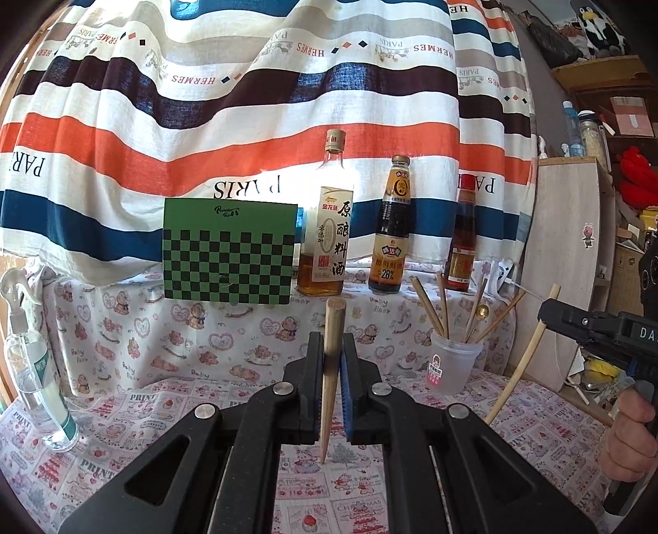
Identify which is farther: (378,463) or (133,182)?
(133,182)

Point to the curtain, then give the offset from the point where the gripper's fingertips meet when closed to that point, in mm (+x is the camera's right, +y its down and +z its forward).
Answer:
(246,102), offset (-119, -288, 166)

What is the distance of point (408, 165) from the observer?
0.400 metres

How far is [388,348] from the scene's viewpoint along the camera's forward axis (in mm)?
408

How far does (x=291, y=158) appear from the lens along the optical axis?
0.381 m

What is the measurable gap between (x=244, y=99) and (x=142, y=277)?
32.0 cm

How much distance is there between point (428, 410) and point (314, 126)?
41.4cm

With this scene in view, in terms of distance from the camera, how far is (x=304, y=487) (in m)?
0.185

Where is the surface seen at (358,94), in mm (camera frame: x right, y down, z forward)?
(53, -306, 349)

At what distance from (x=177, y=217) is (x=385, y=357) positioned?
384 millimetres

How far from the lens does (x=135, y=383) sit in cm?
29.1

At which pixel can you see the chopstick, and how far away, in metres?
(330, 369), 0.109 metres

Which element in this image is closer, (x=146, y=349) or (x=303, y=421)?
(x=303, y=421)

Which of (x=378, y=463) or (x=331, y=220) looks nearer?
(x=378, y=463)

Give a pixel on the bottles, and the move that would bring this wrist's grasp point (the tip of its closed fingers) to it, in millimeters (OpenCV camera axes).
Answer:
[326,246], offset (-1, -75, 229)

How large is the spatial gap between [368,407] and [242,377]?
0.344 metres

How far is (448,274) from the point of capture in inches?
19.39

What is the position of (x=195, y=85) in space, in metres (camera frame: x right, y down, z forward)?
(-0.240, -0.345, 0.317)

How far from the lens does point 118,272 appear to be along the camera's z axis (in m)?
0.298

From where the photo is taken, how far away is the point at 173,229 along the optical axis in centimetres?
26.5
